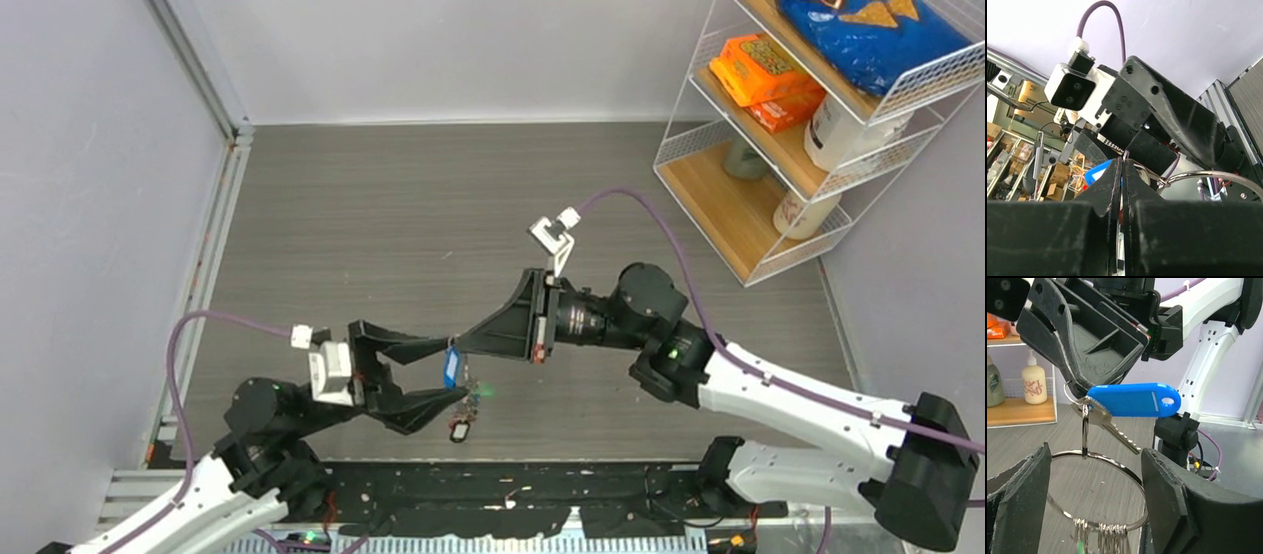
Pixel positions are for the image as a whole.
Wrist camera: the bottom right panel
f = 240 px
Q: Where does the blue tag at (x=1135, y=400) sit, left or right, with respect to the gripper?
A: right
